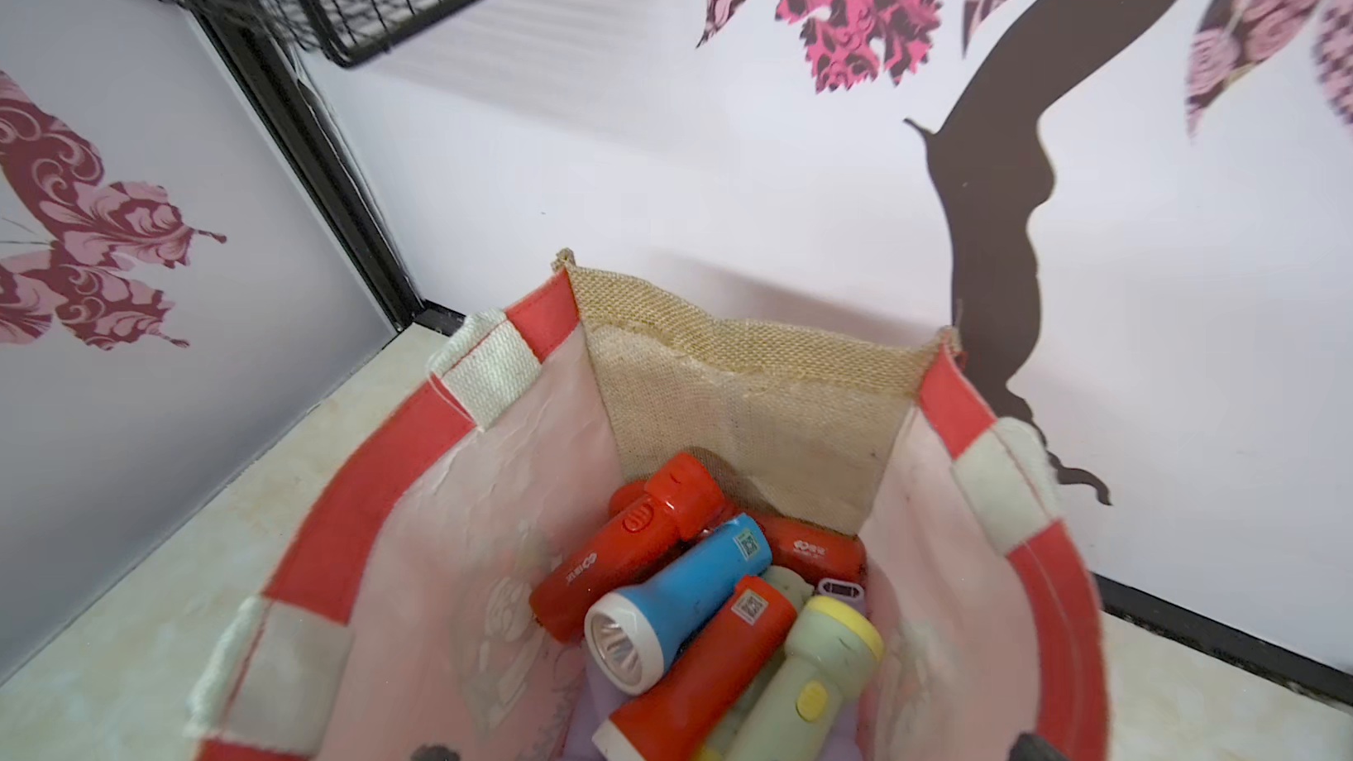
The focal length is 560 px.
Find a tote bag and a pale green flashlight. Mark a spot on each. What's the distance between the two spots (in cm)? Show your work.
Tote bag: at (751, 394), depth ≈ 26.6 cm
Pale green flashlight: at (785, 727), depth ≈ 25.8 cm
Offset across the image ≈ 14.6 cm
Depth offset = 26.6 - 25.8 = 0.8 cm
Total distance = sqrt(offset across the image^2 + depth offset^2) = sqrt(14.6^2 + 0.8^2) = 14.6 cm
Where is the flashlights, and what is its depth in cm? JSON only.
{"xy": [700, 660], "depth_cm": 28.6}
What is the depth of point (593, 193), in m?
0.420
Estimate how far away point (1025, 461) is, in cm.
19.5
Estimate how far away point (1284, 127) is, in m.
0.237
